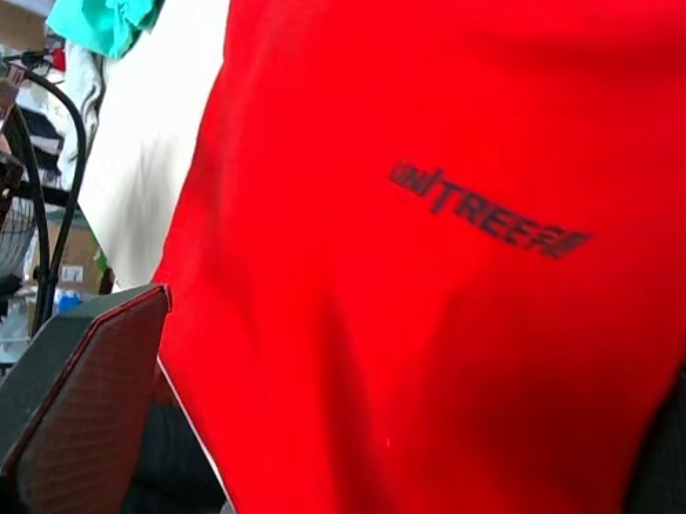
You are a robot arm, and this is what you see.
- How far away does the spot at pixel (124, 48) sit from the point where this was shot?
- Measured from the camera, the spot at pixel (124, 48) is 19.2 inches away.
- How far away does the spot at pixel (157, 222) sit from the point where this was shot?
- Measured from the camera, the spot at pixel (157, 222) is 13.3 inches away.
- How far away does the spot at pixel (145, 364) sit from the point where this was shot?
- Measured from the camera, the spot at pixel (145, 364) is 3.5 inches away.
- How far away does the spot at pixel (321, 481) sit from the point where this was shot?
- Measured from the camera, the spot at pixel (321, 481) is 4.5 inches away.
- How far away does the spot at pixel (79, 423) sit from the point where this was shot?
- Measured from the camera, the spot at pixel (79, 423) is 2.6 inches away.
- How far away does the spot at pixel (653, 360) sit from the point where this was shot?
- Measured from the camera, the spot at pixel (653, 360) is 2.8 inches away.
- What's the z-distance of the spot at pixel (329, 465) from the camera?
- The camera sees the spot at pixel (329, 465) at a depth of 4.4 inches.
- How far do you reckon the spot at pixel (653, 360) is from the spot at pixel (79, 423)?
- The vector from the spot at pixel (653, 360) to the spot at pixel (79, 423) has a length of 2.9 inches.
